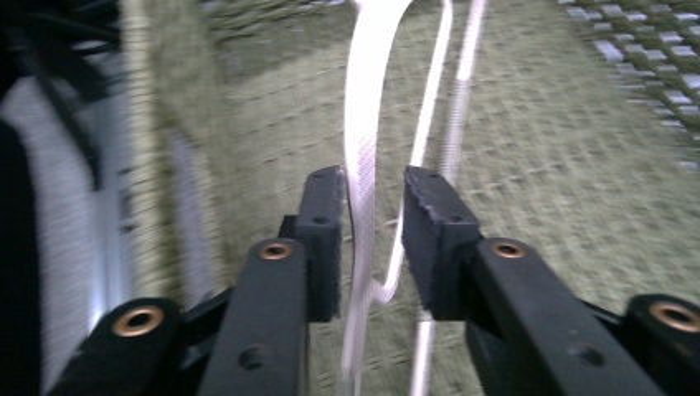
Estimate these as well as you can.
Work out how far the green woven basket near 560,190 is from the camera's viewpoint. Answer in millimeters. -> approximately 204mm
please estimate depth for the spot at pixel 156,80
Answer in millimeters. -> approximately 135mm
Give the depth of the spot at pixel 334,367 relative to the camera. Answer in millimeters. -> approximately 180mm
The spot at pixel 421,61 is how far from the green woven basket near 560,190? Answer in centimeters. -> approximately 12.4cm
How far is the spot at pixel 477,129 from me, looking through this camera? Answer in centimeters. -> approximately 22.5cm
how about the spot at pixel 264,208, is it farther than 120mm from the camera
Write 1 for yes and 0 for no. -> 1
